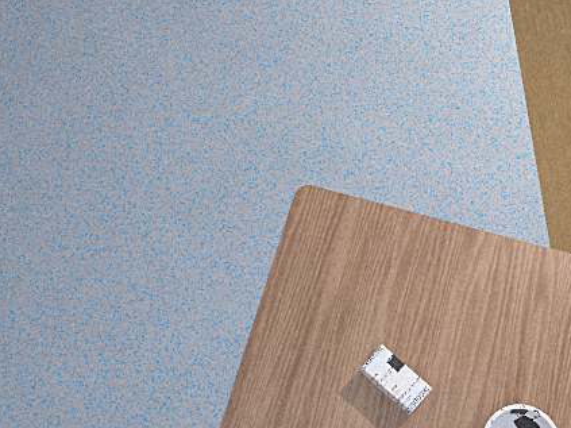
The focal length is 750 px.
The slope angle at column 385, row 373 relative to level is 0°.
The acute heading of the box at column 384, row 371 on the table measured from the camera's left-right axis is 43°.
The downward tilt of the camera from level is 68°.
